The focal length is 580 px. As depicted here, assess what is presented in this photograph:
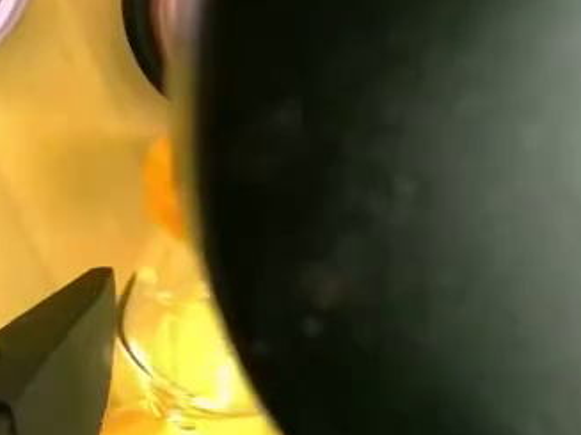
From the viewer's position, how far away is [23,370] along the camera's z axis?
62 millimetres

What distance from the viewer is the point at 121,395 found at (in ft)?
0.427

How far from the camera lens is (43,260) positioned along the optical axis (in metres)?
0.113

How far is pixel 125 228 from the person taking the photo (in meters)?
0.116

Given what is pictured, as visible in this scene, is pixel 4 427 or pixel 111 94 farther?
pixel 111 94

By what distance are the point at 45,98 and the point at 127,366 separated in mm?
62

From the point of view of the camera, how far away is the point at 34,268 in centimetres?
11.3

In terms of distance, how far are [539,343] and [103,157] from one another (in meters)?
0.088

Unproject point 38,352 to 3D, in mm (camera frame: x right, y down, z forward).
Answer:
(-31, 17, 67)

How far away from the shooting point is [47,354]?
0.217 feet

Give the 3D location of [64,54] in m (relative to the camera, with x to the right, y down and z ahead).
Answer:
(-0.042, -0.030, 0.100)

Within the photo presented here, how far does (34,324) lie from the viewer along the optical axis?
7.5cm

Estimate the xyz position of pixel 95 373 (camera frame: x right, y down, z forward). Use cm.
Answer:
(-3.0, 2.4, 8.5)

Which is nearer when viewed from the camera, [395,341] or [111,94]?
[395,341]

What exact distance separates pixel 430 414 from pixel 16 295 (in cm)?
9.7

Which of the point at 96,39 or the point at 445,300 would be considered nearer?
the point at 445,300

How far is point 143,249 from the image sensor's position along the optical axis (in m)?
0.119

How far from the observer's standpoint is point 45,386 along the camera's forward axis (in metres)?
0.064

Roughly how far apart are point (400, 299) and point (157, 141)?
0.080 m
